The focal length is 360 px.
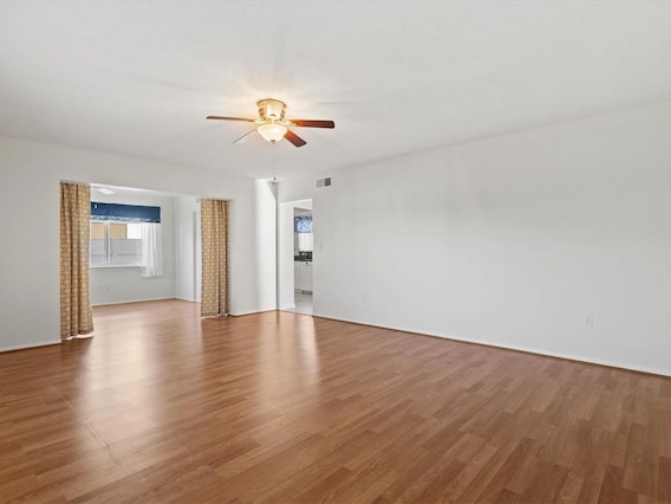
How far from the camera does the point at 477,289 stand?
4.65 metres

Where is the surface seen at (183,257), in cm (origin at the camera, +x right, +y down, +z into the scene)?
(-388, 14, 941)

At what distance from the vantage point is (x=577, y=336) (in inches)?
152

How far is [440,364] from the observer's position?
381 cm

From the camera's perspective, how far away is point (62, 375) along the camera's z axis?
12.2 ft

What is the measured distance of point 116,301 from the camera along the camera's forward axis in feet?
28.6

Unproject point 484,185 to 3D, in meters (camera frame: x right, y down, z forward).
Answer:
(1.95, -0.87, 4.59)

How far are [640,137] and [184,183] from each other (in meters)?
6.24

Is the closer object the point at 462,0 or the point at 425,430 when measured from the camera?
the point at 462,0

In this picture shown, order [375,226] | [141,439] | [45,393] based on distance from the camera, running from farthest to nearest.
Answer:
[375,226], [45,393], [141,439]

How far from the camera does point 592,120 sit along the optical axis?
3.75 meters

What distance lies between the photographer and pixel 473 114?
3724mm

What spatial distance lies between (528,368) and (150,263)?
28.3ft

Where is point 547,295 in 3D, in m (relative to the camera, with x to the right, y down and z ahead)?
(2.47, 0.50, 4.06)

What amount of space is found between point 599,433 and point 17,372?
5.28 m

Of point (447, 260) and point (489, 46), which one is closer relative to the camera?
point (489, 46)

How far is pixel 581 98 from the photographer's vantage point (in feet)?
10.9

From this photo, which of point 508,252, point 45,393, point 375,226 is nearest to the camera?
point 45,393

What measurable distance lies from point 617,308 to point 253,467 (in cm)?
379

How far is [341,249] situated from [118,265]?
5731mm

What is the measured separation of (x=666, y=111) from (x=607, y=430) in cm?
307

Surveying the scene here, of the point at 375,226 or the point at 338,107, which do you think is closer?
the point at 338,107

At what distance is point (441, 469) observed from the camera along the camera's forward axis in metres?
2.00
